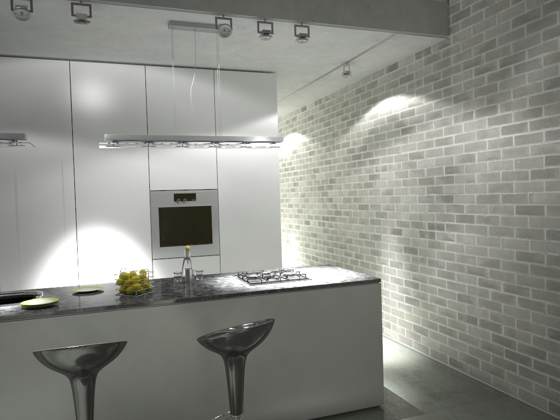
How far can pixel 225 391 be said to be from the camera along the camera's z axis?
3.26 m

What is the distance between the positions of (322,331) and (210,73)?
118 inches

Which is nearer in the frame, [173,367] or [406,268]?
[173,367]

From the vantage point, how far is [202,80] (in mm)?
5077

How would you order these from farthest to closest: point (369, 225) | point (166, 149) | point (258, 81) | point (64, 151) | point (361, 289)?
point (369, 225)
point (258, 81)
point (166, 149)
point (64, 151)
point (361, 289)

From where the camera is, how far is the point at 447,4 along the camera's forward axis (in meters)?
4.31

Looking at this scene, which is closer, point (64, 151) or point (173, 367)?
point (173, 367)

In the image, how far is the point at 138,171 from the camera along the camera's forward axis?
487 cm

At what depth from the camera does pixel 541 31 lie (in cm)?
342

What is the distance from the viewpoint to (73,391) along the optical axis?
99.3 inches

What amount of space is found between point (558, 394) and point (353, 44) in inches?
129

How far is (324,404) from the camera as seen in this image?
3.51 metres

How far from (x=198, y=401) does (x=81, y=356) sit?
43.0 inches

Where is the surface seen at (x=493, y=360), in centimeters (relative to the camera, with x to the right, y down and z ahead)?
(174, 123, 396)

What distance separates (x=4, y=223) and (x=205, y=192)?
190 centimetres

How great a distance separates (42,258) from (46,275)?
0.17 metres

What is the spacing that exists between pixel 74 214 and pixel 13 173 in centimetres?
65

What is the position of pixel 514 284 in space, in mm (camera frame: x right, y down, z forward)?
(1805, 574, 3726)

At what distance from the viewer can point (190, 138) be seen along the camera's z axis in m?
3.79

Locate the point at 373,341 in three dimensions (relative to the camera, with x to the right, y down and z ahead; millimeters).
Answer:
(705, 988, 3643)

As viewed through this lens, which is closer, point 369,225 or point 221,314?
point 221,314

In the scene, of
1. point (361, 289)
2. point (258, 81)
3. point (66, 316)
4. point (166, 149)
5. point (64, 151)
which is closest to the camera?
point (66, 316)

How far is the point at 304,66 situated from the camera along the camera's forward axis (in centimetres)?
519
